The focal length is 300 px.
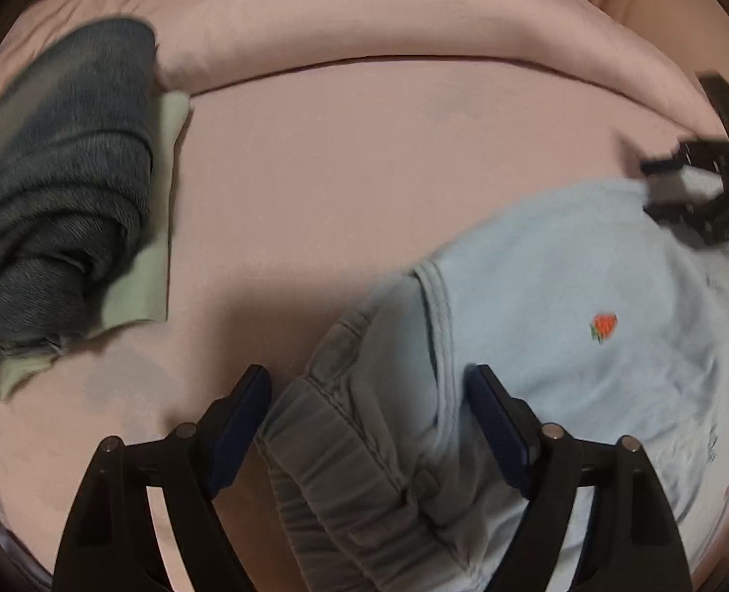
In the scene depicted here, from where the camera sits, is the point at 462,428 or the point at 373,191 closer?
the point at 462,428

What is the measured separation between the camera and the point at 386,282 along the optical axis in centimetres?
10.5

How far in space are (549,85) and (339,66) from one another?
0.626 ft

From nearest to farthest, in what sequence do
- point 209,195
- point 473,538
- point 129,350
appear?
1. point 473,538
2. point 129,350
3. point 209,195

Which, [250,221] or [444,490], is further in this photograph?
[250,221]

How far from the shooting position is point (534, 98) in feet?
0.55

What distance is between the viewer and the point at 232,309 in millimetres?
101

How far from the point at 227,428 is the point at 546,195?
0.548 feet

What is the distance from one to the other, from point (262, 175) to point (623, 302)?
18.3 centimetres

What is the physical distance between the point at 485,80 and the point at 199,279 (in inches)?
9.07

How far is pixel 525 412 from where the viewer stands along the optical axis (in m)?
0.07

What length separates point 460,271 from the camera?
10.6cm

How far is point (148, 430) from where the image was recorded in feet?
0.27

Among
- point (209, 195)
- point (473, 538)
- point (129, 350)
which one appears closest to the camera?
point (473, 538)

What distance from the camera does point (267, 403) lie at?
0.300 ft

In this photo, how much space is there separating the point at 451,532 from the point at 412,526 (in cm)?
1.5

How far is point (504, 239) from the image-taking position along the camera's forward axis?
11.4 cm

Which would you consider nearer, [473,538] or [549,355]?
[473,538]

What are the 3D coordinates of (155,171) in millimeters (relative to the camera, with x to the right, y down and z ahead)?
(-104, -61, 112)

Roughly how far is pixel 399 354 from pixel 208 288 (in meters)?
0.07

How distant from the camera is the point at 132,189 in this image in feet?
0.28

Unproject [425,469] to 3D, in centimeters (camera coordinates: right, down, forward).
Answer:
(2.0, 5.7, 8.5)

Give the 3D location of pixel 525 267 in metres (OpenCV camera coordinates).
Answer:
(0.066, -0.012, 0.111)
